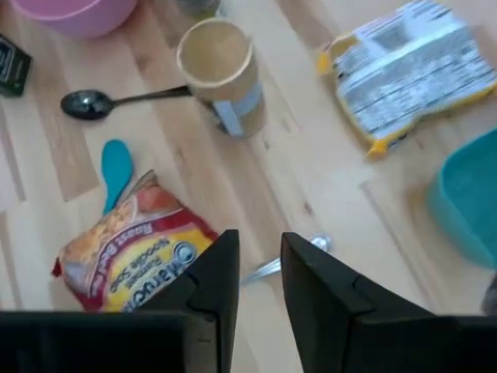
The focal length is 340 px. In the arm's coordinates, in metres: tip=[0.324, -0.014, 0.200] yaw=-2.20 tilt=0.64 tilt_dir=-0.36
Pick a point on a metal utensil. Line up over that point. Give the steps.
Metal utensil: at (269, 268)
Where the gripper would land: (288, 265)
Error right in the image ≈ -0.017 m
Error up in the image ≈ -0.002 m
Image right, in the arm's axes = (cos(yaw), sin(yaw)) = (cos(-2.20), sin(-2.20)) = (-0.589, -0.808)
Image up, in the arm's axes = (-sin(yaw), cos(yaw)) = (0.808, -0.589)
Move = error right × image right + error up × image up = -0.017 × (-0.589, -0.808) + (-0.002) × (0.808, -0.589) = (0.008, 0.015) m
Target = tip + move = (0.324, -0.014) + (0.008, 0.015) = (0.332, 0.001) m
Length of the move = √(0.008² + 0.015²) = 0.017 m
Lined up to begin with (within 0.02 m)? 0.017 < 0.02, so yes
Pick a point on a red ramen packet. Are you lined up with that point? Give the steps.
Red ramen packet: at (137, 250)
Where the gripper would land: (288, 265)
Error right in the image ≈ -0.128 m
Error up in the image ≈ 0.013 m
Image right, in the arm's axes = (cos(yaw), sin(yaw)) = (cos(-2.20), sin(-2.20)) = (-0.589, -0.808)
Image up, in the arm's axes = (-sin(yaw), cos(yaw)) = (0.808, -0.589)
Move = error right × image right + error up × image up = -0.128 × (-0.589, -0.808) + 0.013 × (0.808, -0.589) = (0.086, 0.096) m
Target = tip + move = (0.324, -0.014) + (0.086, 0.096) = (0.410, 0.082) m
Length of the move = √(0.086² + 0.096²) = 0.129 m
Lined up (within 0.02 m)? 0.129 ≥ 0.02, so no
